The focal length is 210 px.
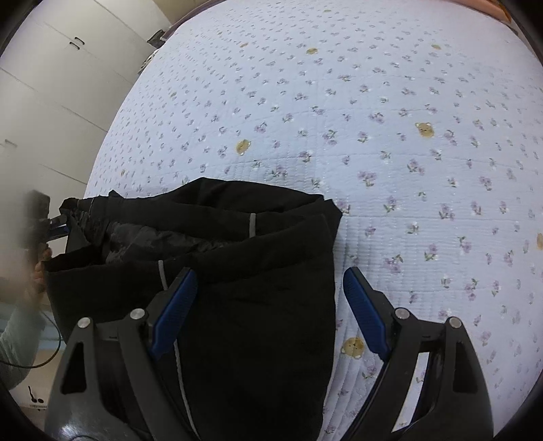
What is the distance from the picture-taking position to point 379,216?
159 millimetres

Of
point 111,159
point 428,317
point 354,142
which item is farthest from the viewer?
point 111,159

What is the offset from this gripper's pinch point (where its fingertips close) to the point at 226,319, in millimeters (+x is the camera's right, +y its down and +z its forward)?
(-32, 37, 11)

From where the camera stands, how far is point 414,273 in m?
0.13

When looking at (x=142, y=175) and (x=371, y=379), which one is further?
(x=142, y=175)

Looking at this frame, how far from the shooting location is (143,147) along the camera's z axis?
37.3 cm

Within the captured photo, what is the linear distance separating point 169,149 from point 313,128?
0.823 ft

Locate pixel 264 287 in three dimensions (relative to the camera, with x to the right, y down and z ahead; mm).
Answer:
(-2, 47, 141)

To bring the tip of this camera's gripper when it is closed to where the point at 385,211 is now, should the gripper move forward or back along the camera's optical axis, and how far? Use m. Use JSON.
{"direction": "forward", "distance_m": 0.029}

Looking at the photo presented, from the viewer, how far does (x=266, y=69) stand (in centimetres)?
28.2

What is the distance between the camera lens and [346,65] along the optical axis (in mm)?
222

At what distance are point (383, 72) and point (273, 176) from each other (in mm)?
220

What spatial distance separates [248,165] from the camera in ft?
0.77

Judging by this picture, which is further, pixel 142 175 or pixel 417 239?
pixel 142 175

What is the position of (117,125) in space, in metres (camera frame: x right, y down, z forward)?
(-0.524, -0.334, 0.525)

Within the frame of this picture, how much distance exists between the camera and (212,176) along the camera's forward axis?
253 mm

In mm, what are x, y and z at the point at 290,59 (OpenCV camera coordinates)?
(38, -272, 270)

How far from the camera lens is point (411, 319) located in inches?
2.52

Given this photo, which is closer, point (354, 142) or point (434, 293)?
point (434, 293)

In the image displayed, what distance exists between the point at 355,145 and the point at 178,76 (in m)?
0.52

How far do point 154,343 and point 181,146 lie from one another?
1.046 ft

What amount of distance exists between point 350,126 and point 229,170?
0.15 metres

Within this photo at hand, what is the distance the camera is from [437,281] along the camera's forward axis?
0.12 metres

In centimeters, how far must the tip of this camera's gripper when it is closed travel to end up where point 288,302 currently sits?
2.6

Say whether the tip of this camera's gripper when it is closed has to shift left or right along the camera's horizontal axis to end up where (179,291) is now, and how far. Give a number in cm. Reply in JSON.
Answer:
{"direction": "left", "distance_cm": 4.5}

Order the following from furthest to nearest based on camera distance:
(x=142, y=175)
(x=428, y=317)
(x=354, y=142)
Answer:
(x=142, y=175) → (x=354, y=142) → (x=428, y=317)

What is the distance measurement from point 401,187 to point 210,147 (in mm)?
246
